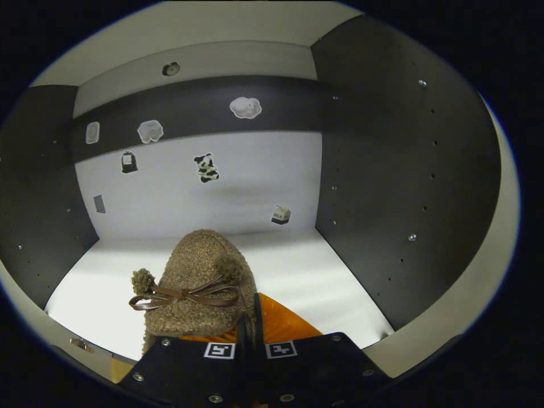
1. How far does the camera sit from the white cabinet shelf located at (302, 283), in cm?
22.4
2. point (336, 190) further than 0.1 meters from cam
Yes.
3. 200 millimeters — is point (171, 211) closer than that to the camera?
No.
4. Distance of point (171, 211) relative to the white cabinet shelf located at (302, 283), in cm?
26.2
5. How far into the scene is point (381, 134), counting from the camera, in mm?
159
